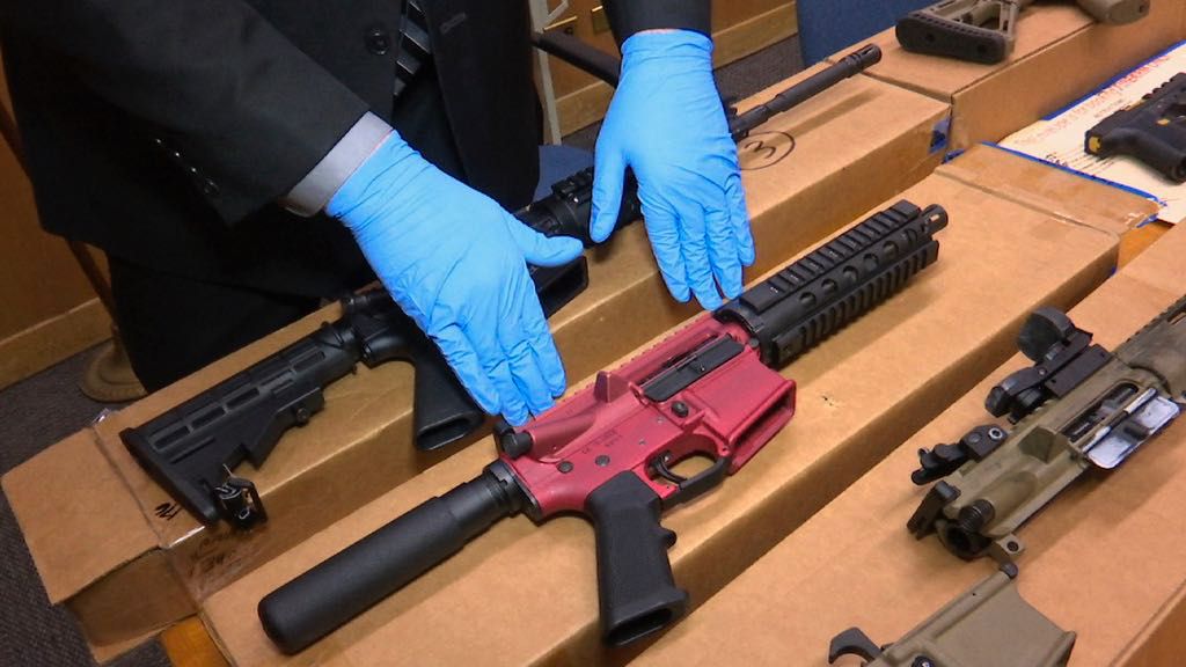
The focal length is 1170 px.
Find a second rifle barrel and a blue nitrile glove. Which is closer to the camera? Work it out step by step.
Second rifle barrel: pixel (805, 89), depth ≈ 103.2 cm
Blue nitrile glove: pixel (460, 275), depth ≈ 82.8 cm
Depths: 82.8 < 103.2
Closer to the camera: blue nitrile glove
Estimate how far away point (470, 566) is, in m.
0.763
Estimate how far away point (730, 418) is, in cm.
78.7
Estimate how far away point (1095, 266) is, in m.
0.917
